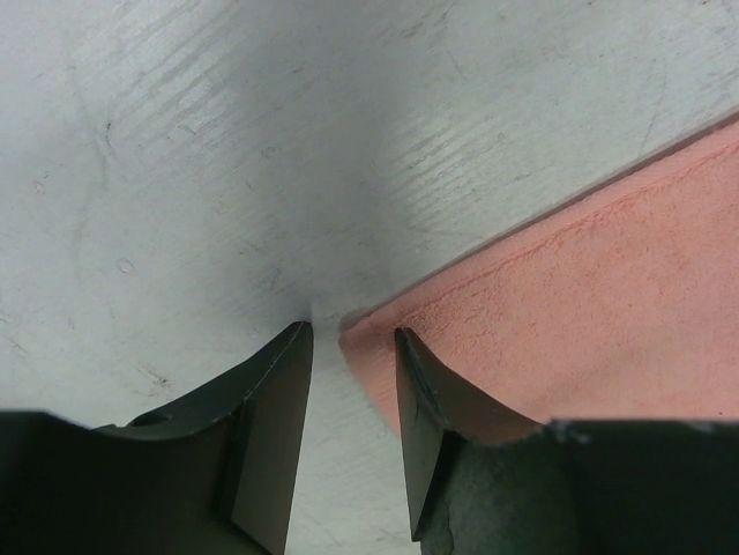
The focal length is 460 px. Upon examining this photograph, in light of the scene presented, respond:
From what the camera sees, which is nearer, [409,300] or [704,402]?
[409,300]

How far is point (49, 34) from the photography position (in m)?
0.099

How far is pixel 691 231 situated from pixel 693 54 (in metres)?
0.055

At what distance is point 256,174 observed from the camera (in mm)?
121

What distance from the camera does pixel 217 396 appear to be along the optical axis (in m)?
0.086

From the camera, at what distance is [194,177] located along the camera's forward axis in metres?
0.120

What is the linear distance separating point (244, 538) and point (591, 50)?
131 mm

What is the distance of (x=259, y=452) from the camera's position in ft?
0.271

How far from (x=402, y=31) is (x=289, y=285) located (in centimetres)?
7.7

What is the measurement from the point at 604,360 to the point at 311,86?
143mm

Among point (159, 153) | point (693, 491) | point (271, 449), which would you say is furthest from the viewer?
point (159, 153)

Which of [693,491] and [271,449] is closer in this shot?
[693,491]

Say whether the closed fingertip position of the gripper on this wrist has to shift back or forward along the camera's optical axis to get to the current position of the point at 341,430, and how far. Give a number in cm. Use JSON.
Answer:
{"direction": "forward", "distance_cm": 3.3}

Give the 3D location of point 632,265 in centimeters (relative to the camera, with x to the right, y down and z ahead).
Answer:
(8.7, -0.6, 14.8)

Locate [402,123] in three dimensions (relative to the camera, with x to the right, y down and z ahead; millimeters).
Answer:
(9, -41, 116)

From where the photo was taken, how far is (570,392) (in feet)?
0.594

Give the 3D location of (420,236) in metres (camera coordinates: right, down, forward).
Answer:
(0.016, -0.014, 0.135)

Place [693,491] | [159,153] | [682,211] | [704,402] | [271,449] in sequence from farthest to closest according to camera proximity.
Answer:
[704,402], [682,211], [159,153], [271,449], [693,491]

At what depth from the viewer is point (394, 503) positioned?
216 mm

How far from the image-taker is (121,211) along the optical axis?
0.123 m

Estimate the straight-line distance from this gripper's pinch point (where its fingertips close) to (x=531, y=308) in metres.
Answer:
0.062

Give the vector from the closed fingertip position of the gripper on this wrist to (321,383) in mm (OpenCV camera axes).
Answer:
(-12, 20, 17)

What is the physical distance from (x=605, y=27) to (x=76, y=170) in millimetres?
136

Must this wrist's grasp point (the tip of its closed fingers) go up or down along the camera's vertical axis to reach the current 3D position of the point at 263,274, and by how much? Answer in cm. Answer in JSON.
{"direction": "up", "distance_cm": 2.0}

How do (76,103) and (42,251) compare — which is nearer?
(76,103)

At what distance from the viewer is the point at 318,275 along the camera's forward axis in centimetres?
14.0
